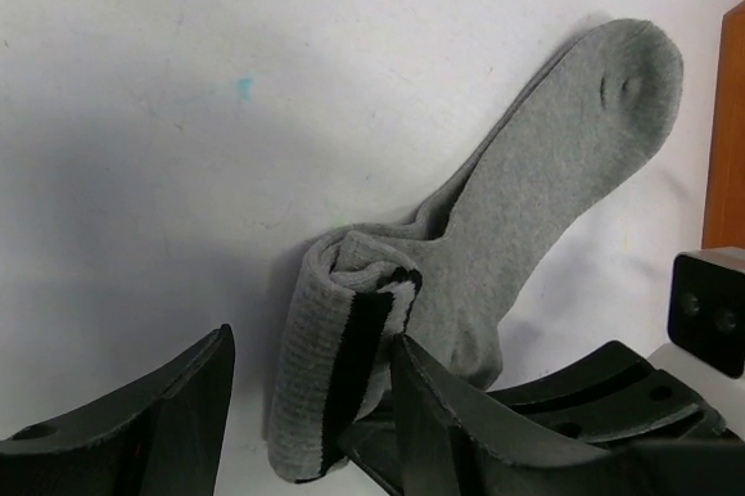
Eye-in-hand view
Looking down the gripper's axis, how far ahead of the tips is the soft grey knit sock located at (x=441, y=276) in millimeters?
Still 54 mm.
Is the target, the soft grey knit sock, left or right of where the fingers are?
Right!
